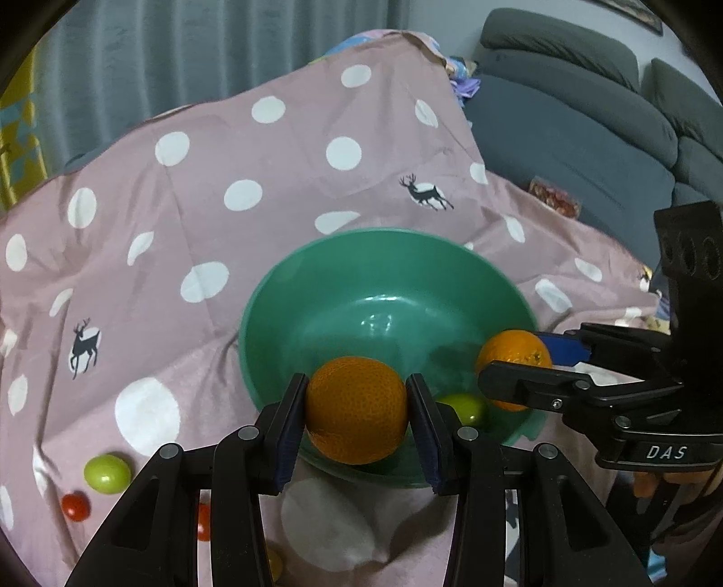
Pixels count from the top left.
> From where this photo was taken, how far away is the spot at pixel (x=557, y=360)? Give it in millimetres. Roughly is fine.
It's 131 mm away.
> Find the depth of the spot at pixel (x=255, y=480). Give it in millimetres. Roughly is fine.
63 mm or so.
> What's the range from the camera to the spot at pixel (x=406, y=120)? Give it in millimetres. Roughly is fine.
It's 446 mm away.
